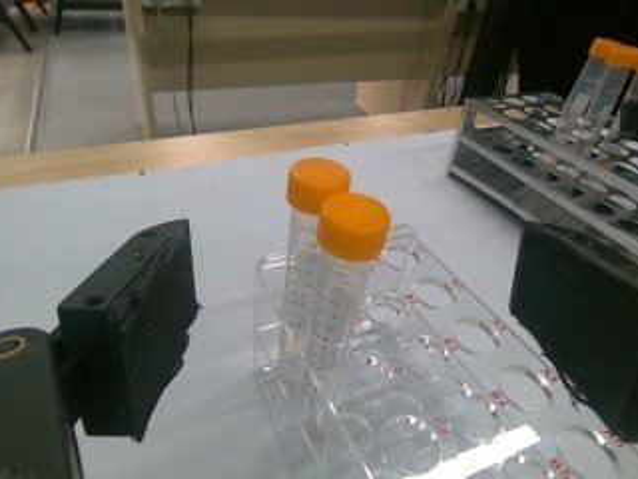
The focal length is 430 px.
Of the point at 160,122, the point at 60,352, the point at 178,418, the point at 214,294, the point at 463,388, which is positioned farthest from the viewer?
the point at 160,122

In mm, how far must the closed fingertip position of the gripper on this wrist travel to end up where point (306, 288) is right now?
57

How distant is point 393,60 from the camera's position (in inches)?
65.25

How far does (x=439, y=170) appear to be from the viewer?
415 millimetres

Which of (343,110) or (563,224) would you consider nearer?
(563,224)

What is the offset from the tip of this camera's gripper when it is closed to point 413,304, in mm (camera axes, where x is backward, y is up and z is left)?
(-61, -24, -30)

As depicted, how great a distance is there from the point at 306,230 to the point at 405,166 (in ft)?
0.954

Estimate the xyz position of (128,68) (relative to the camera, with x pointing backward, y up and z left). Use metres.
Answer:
(-2.641, 1.057, 1.182)

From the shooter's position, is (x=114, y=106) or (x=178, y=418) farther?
(x=114, y=106)

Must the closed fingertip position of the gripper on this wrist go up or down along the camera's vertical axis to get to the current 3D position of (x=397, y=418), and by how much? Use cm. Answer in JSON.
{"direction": "down", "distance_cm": 5.3}

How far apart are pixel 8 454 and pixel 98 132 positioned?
7.073 feet

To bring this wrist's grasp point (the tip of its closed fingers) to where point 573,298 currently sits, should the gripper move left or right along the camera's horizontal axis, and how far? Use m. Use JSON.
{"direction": "right", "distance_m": 0.041}

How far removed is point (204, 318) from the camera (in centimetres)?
24.4

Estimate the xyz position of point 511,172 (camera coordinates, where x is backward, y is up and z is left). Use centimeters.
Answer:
(-34.0, 5.2, -15.0)

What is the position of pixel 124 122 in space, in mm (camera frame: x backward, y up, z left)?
(-2021, 553, 922)

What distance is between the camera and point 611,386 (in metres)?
0.075

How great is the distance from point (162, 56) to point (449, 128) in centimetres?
114.3

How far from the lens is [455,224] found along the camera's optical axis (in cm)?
34.5

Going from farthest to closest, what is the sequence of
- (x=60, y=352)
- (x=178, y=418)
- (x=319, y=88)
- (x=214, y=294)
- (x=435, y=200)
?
(x=319, y=88) → (x=435, y=200) → (x=214, y=294) → (x=178, y=418) → (x=60, y=352)

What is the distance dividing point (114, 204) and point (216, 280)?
0.116 meters

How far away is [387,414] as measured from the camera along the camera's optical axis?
0.133 meters

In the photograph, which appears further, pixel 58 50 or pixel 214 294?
pixel 58 50

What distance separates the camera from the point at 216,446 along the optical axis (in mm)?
188

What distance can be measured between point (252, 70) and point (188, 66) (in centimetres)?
21.9

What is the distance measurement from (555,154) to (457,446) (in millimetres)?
249

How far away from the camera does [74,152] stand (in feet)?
1.361

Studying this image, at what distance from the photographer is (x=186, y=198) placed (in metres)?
0.338
